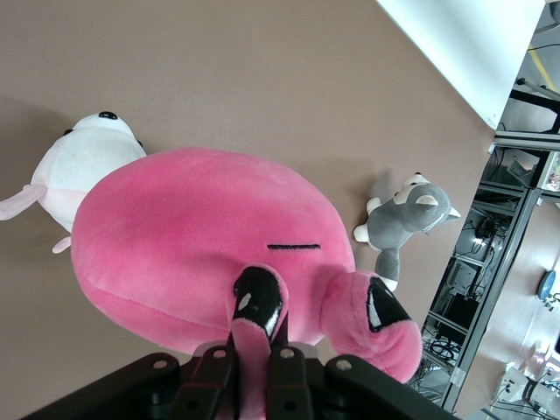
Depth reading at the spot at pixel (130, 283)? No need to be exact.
15 cm
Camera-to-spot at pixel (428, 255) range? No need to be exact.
105 cm
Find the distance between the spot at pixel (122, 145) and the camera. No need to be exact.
31 cm
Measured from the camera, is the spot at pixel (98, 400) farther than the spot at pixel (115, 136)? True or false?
False
